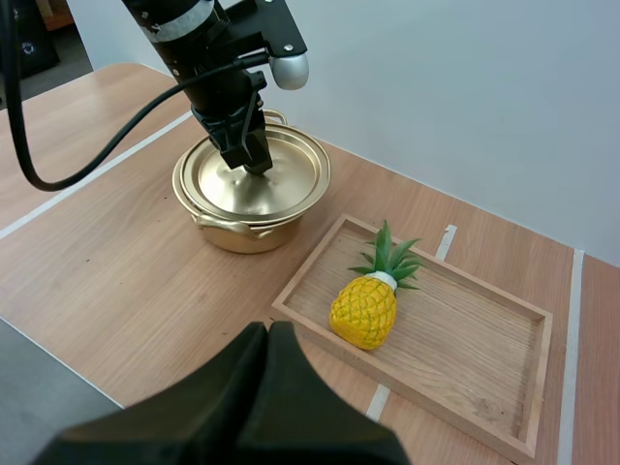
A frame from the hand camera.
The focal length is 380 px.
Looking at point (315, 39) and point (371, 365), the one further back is point (315, 39).
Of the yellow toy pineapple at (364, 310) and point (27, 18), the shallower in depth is the yellow toy pineapple at (364, 310).
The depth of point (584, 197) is 18.0 inches.
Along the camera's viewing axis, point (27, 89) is 66.2 inches out.
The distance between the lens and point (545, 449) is 13.2 inches.
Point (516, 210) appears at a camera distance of 20.3 inches.
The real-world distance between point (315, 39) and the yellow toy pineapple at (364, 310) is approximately 14.6 inches.
